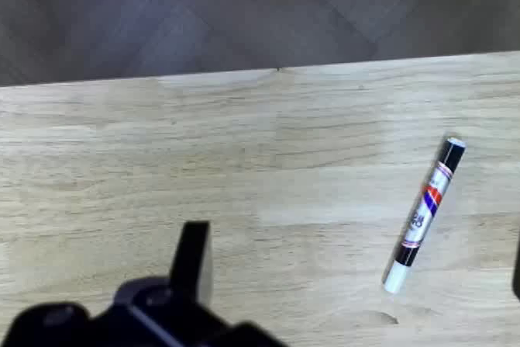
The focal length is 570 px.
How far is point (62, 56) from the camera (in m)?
1.176
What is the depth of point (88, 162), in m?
0.502
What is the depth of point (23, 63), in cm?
118.0
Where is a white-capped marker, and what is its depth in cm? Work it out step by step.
Location: (425, 211)
Edges: (388, 291), (457, 138)
Size in pixels = sqrt((457 - 388)^2 + (291 - 138)^2) = 168 px
Physical size: about 14.8 cm
Distance = focal length * physical size / size in pixels = 570 * 14.8 / 168 = 50.2 cm
